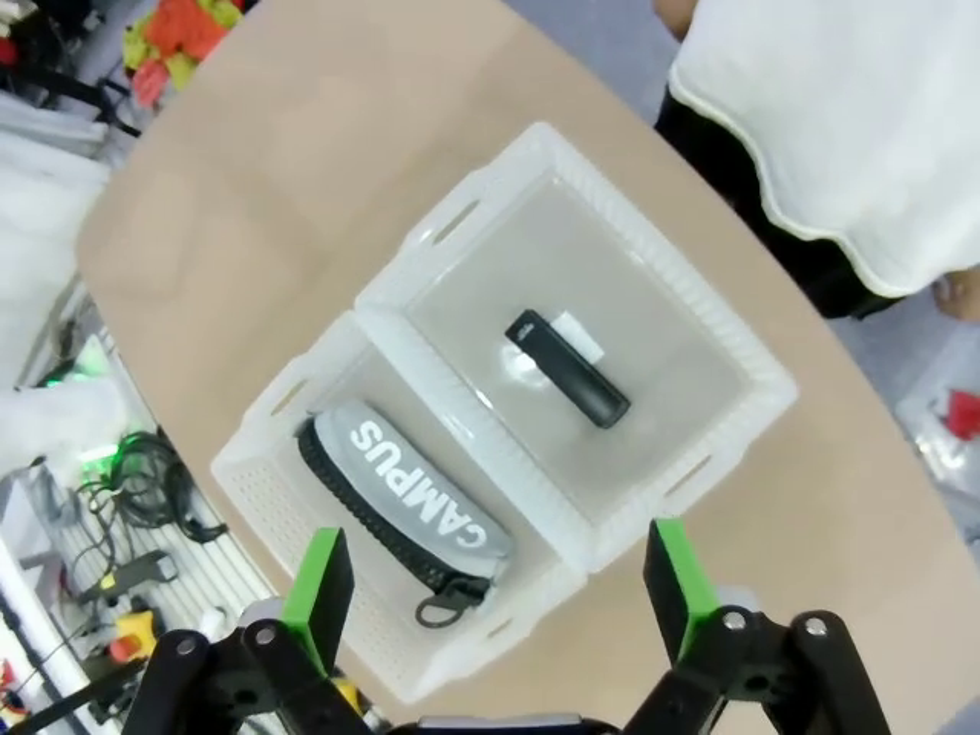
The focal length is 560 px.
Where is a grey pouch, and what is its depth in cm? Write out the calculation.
Pixel: (437, 532)
Edge pixels: (341, 405), (480, 603)
Size in the image = √((480 - 341)² + (603 - 405)²) = 242 px
True size ≈ 20.4 cm
Depth = focal length × true size / size in the image = 560 × 20.4 / 242 = 47.2 cm
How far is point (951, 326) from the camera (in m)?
1.108
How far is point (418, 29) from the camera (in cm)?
49.0
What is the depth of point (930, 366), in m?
1.128
